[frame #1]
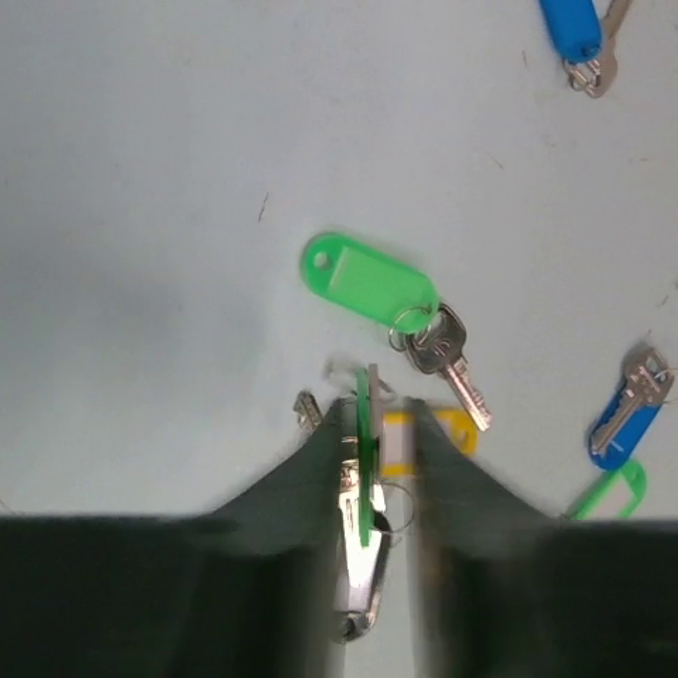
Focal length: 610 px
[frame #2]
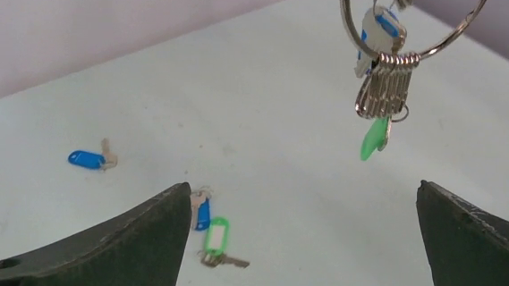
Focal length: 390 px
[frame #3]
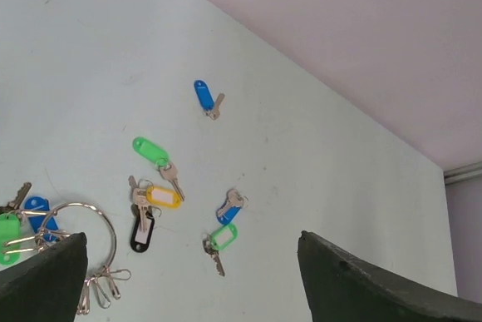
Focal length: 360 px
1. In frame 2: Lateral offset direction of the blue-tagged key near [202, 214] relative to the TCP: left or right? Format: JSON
{"answer": "left"}
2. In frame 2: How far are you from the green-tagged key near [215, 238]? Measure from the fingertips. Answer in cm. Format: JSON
{"answer_cm": 32.2}
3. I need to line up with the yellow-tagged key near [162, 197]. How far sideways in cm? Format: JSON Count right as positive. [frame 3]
{"right_cm": -3.9}
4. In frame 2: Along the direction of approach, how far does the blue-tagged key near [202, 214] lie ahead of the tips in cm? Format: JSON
{"answer_cm": 15.1}
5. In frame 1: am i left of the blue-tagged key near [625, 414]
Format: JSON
{"answer": true}
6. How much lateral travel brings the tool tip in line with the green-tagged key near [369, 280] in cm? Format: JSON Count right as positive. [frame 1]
{"right_cm": -0.4}
